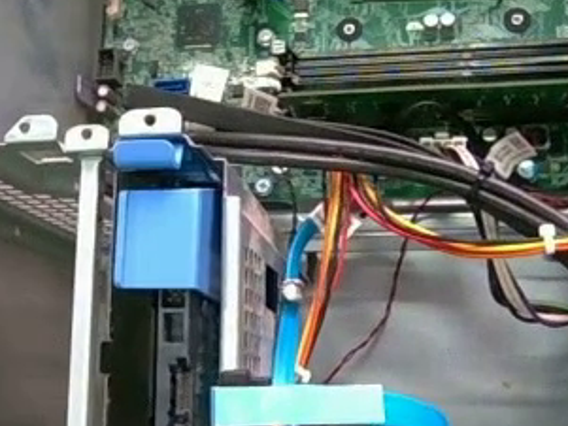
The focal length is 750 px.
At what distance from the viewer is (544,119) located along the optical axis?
32.5 cm

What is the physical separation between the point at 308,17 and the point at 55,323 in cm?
18.2

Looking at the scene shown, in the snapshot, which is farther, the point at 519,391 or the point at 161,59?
the point at 161,59

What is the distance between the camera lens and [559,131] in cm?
32.8

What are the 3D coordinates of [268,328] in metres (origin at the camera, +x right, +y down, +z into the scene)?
(-0.005, 0.039, 0.251)

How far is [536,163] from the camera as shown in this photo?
0.325 m

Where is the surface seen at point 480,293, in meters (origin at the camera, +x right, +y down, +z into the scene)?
(0.088, 0.036, 0.332)

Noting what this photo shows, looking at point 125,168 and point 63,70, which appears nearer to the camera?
point 125,168

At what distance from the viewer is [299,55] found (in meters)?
0.346

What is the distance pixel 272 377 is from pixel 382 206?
7.2 cm

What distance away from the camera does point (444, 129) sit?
317 millimetres

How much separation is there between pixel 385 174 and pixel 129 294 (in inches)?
4.50

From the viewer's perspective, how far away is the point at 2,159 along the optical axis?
21.5 cm

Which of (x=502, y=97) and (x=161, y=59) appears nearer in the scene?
(x=502, y=97)

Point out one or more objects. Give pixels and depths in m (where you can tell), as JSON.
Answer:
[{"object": "disk", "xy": [157, 374], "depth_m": 0.190}, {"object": "blue flat cable", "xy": [327, 409]}]

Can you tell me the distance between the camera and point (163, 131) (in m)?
0.199

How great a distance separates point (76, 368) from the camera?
0.192 metres

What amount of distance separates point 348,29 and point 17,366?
20.8cm
